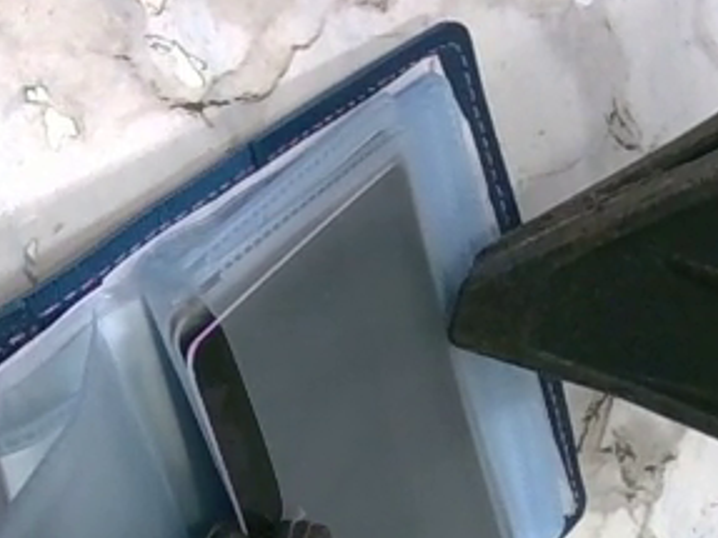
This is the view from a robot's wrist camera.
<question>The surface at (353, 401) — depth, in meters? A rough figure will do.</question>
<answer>0.16</answer>
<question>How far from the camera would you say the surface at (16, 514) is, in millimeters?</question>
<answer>128</answer>
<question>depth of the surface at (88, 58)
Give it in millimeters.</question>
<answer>149</answer>
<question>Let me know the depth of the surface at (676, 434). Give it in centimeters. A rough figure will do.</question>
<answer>26</answer>
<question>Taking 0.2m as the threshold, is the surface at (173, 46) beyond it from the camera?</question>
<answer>no</answer>
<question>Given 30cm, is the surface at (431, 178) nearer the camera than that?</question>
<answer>yes</answer>
